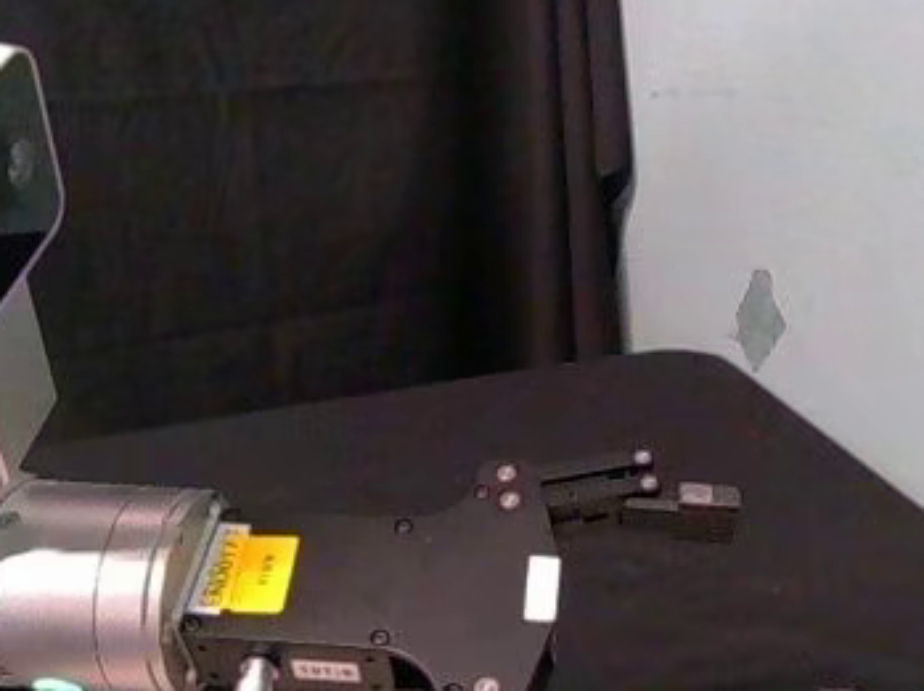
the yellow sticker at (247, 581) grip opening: 2.0 cm
